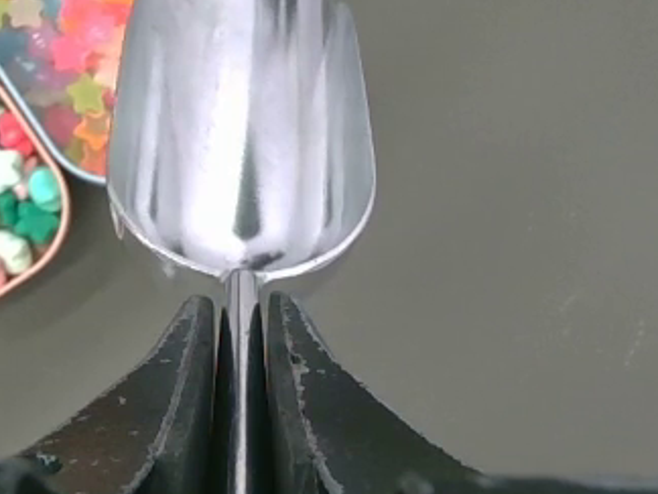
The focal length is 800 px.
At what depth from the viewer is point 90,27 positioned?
39.8cm

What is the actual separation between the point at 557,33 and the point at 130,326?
302mm

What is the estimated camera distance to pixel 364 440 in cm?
8.7

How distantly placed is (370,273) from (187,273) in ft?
0.98

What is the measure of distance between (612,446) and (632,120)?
0.633ft

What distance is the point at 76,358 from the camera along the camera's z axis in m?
0.41

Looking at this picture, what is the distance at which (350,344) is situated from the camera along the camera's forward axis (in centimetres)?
44.6

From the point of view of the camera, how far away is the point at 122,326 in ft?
1.37

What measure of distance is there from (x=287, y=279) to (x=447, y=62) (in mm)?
338

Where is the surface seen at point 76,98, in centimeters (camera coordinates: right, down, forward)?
(-13.0, -7.6, 39.6)

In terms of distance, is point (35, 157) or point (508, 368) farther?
point (508, 368)

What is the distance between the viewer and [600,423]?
1.579 ft

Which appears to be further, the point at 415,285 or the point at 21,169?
the point at 415,285

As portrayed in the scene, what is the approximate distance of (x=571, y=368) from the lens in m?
0.48

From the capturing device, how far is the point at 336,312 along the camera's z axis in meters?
0.44

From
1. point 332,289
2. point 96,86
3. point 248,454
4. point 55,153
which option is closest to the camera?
point 248,454

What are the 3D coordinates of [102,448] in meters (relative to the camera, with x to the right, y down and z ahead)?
(-0.023, 0.020, 0.080)
